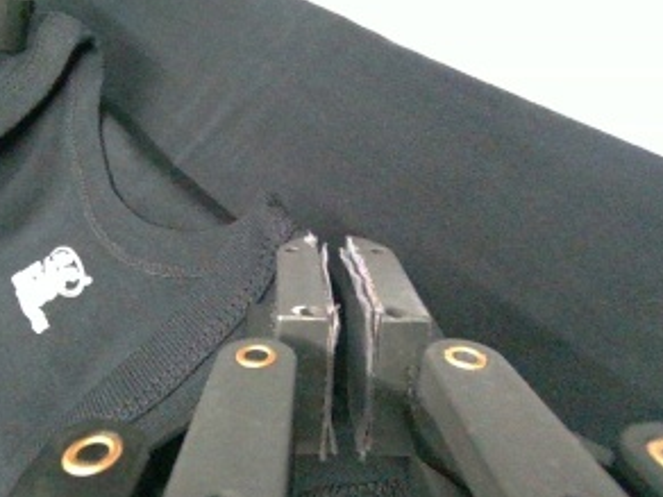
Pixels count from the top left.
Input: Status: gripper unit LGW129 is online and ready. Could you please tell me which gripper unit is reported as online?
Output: Unit LGW129
Input: depth from camera for pixel (432, 7)
Answer in cm. Digits only.
Output: 19.3
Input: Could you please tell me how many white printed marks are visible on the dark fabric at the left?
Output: There is one white printed mark on the fabric.
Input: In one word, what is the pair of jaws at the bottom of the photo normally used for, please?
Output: Gripping
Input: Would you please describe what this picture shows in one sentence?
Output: A dark two-fingered gripper with brass-coloured rings at its joints is held over a dark garment with a white print, lying on a dark surface with a bright white area at the upper right.
